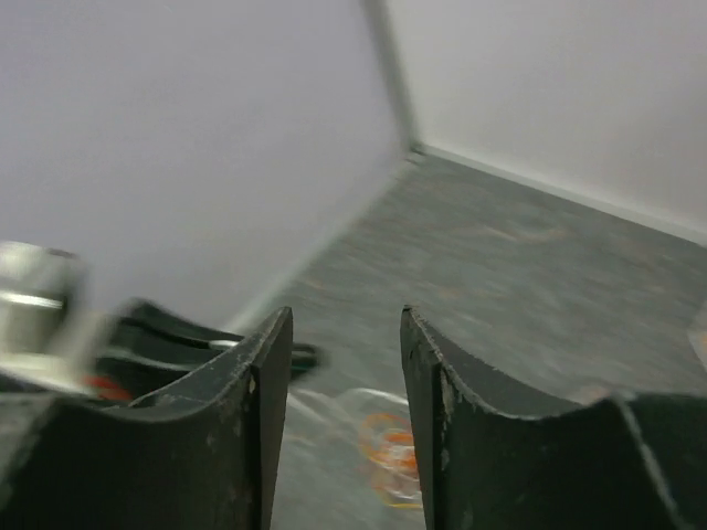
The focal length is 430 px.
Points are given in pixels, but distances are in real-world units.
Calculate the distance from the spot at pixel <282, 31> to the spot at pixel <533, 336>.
Approximately 59.2 centimeters.
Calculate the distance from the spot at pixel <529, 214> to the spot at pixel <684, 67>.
Approximately 28.3 centimeters.
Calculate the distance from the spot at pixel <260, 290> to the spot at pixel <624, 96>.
Approximately 67.4 centimeters.
